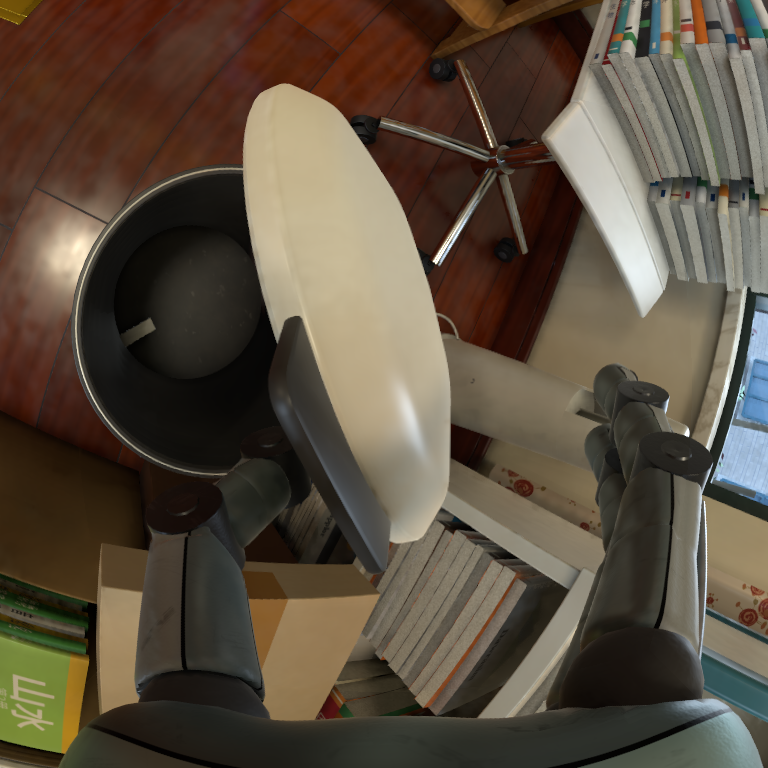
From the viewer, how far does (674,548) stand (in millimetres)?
44

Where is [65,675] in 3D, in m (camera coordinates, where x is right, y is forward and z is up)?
(-0.323, 0.222, -0.296)

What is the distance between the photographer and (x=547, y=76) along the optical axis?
86.9 cm

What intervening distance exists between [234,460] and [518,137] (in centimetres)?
102.3

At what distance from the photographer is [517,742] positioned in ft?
0.076

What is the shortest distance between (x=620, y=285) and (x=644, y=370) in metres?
0.220

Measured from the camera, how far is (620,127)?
0.345 m

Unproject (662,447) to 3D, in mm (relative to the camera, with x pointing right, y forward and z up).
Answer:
(57, 66, -13)

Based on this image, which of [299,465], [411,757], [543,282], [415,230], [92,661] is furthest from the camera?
[543,282]

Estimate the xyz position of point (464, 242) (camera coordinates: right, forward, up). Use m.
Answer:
(0.183, 0.837, 0.321)

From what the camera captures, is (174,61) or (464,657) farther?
(174,61)

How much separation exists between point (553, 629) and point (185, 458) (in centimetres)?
32.6

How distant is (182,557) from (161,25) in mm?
757

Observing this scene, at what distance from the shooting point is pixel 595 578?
7.2cm

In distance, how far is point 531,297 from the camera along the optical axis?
3.049 feet

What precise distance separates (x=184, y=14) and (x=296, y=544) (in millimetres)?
888

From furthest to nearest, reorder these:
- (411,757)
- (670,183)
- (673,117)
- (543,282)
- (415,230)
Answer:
(543,282) → (415,230) → (670,183) → (673,117) → (411,757)

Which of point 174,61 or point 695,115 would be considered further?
point 174,61

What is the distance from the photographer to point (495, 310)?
95.0 centimetres

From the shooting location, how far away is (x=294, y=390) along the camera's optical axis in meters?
0.076

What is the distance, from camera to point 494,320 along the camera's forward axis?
0.957 m
